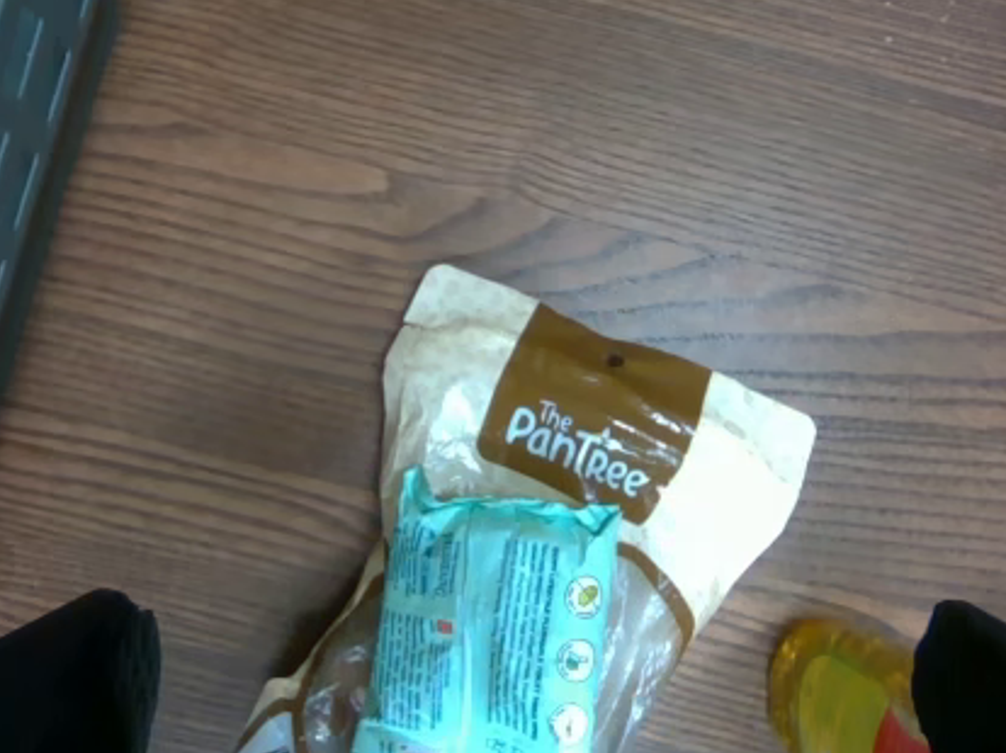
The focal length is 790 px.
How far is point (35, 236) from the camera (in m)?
0.285
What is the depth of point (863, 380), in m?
0.316
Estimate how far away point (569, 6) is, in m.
0.319
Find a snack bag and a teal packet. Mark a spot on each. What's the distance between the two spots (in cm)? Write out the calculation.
Snack bag: pixel (550, 414), depth: about 27.1 cm
Teal packet: pixel (479, 712), depth: about 24.5 cm
Gap in the image plane: about 9.4 cm
Depth gap = 27.1 - 24.5 = 2.6 cm
Total distance = sqrt(gap in the image plane^2 + depth gap^2) = sqrt(9.4^2 + 2.6^2) = 9.8 cm
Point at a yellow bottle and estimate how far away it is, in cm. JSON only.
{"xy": [841, 705], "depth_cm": 25.4}
